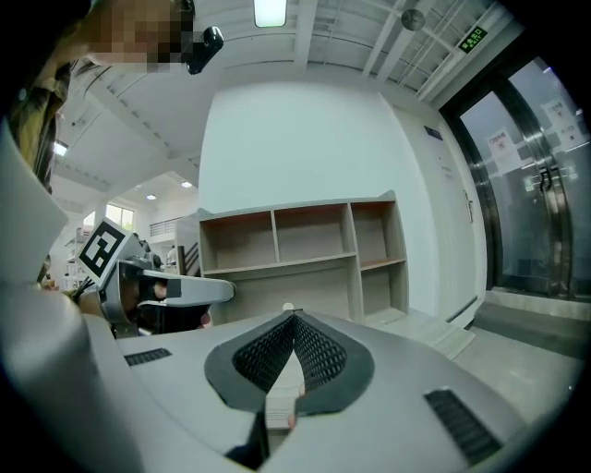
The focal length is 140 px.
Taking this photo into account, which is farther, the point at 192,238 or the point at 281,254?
the point at 192,238

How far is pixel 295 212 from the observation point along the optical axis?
1.990 ft

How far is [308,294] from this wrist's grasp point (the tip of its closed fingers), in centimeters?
56.9

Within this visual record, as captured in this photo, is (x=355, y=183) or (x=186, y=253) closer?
(x=355, y=183)

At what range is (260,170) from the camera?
662 millimetres

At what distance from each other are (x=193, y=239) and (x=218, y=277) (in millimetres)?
4613

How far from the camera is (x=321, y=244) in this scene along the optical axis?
654 millimetres

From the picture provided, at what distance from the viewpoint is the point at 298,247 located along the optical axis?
648 millimetres

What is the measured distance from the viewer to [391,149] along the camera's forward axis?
733mm

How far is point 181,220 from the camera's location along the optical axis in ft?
11.829

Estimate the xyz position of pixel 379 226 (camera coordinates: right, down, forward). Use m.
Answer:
(0.455, -0.075, 0.684)

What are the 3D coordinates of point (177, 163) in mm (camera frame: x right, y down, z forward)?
(-1976, -1302, 1735)

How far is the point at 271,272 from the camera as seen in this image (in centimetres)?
62.0

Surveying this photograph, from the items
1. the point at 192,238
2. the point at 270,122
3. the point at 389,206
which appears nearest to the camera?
the point at 389,206

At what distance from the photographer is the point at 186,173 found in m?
2.058

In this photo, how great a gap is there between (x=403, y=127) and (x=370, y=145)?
0.464 meters

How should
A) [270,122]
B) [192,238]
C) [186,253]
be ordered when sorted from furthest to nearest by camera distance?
[192,238], [186,253], [270,122]

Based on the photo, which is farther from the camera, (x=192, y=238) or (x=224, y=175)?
(x=192, y=238)

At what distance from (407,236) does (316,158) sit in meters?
0.693

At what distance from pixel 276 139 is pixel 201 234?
2.097 ft

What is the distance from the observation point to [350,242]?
567mm

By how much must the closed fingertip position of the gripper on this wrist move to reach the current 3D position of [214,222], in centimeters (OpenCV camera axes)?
(-33.8, -13.2, 43.5)

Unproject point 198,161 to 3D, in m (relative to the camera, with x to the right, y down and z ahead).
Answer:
(-1.743, -1.420, 1.986)

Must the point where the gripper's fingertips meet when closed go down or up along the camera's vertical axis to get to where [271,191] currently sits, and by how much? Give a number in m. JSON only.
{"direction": "up", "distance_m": 0.294}

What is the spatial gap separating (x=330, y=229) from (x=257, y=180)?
1.440 ft

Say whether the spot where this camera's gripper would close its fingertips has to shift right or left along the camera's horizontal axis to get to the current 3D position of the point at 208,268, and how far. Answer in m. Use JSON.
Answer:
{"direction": "left", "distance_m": 0.362}

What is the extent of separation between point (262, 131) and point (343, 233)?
73.6 cm
